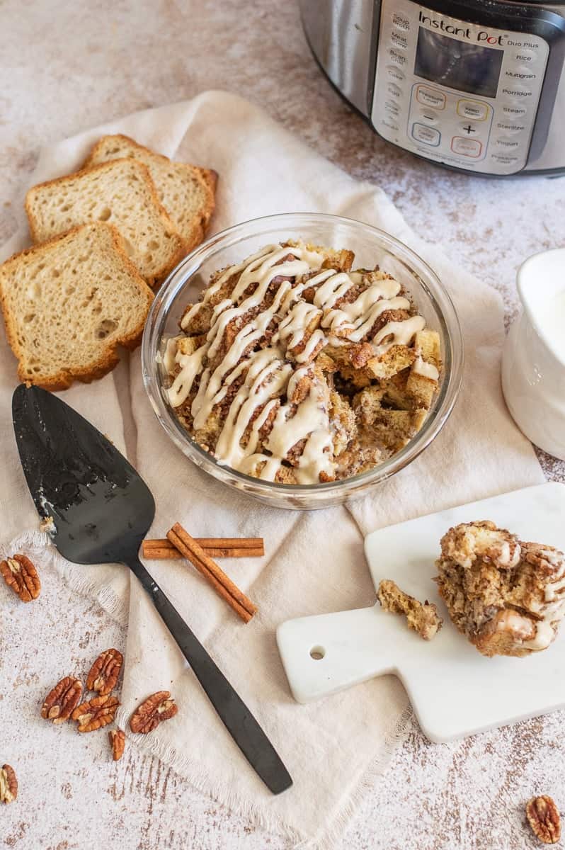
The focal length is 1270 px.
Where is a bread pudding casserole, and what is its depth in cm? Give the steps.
Pixel: (301, 365)
Opposite edges: (166, 365), (438, 365)
Span in the image = 438 − 166 = 272 px
Real span ≈ 15.4 cm
Depth = focal length × real span / span in the image = 1270 × 15.4 / 272 = 71.9 cm
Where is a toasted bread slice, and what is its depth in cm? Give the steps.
Pixel: (110, 205)
Opposite edges: (34, 187), (182, 239)
Span in the image = √((182 − 34)² + (239 − 187)²) = 157 px
Real span ≈ 10.1 cm
Depth = focal length × real span / span in the image = 1270 × 10.1 / 157 = 81.7 cm
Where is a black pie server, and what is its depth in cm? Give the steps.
Pixel: (114, 537)
Opposite edges: (18, 387), (284, 789)
Span in the image = √((284 − 18)² + (789 − 387)²) = 482 px
Real span ≈ 27.6 cm
Depth = focal length × real span / span in the image = 1270 × 27.6 / 482 = 72.7 cm
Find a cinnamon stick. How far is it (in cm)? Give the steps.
Pixel: (208, 547)
Opposite edges: (143, 548), (263, 547)
Span in the image = √((263 − 143)² + (548 − 547)²) = 120 px
Real span ≈ 6.8 cm
Depth = focal length × real span / span in the image = 1270 × 6.8 / 120 = 72.0 cm
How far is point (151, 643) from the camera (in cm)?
69.9
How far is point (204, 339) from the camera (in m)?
0.734
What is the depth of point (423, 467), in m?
0.737
